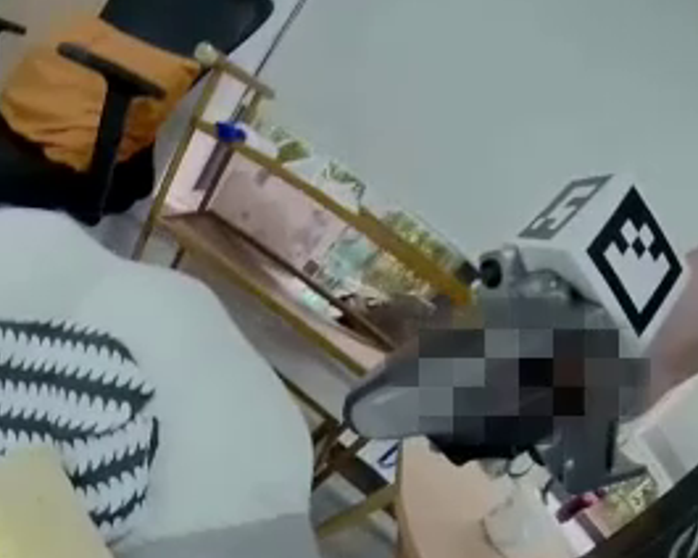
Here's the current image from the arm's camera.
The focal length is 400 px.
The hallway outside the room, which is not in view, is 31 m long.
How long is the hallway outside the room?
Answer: The hallway outside the room is 31 m long.
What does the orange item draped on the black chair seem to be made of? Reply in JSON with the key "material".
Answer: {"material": "fabric"}
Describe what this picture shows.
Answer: A tilted indoor view shows a black chair with an orange cloth on it, a shelf rack against a pale wall, a white surface with a black-and-white patterned item, and a grey device with a white marker cube attached.
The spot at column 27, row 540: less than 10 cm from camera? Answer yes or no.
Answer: No.
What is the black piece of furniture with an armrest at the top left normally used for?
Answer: It is normally used for sitting on.
